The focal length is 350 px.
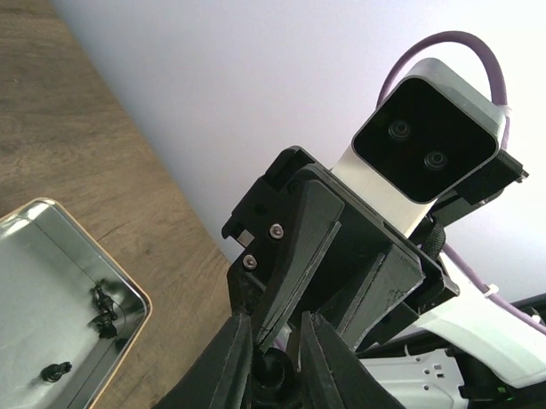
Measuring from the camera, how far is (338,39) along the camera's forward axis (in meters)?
0.57

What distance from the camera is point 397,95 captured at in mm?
129

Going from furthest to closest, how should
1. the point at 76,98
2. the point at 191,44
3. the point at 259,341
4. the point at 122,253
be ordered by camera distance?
the point at 191,44 > the point at 76,98 > the point at 122,253 > the point at 259,341

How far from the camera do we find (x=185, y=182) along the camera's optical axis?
2.400ft

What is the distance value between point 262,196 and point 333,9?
19.99 inches

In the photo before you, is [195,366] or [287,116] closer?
[195,366]

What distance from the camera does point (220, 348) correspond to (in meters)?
0.07

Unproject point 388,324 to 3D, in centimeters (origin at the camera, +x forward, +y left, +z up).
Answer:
(17.4, -5.8, -6.1)

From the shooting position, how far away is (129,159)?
23.45 inches

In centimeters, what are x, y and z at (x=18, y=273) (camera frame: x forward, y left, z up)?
(36.5, 27.0, -7.3)

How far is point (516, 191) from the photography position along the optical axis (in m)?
0.57

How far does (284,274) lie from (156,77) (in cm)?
65.2

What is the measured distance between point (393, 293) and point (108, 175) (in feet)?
1.68

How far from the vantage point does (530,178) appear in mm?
559

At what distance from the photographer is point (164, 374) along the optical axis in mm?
458

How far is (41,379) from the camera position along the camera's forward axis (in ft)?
1.11

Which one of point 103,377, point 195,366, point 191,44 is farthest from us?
point 191,44

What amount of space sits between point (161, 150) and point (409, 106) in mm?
657

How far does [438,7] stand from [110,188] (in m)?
0.57

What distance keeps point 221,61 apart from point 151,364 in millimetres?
505

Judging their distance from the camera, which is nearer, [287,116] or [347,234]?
[347,234]

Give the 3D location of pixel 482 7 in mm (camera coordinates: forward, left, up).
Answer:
(505, -306, 288)

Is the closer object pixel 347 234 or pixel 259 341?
pixel 259 341
